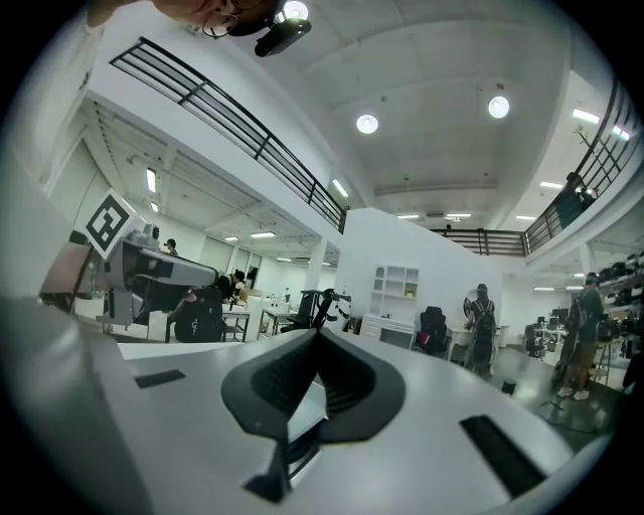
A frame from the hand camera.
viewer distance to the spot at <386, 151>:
173.7 in.
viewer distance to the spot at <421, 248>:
119.8 in.
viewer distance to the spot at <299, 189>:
123.5 in.
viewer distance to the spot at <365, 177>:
224.3 in.
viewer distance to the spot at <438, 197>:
213.4 in.
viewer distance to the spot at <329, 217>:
165.5 in.
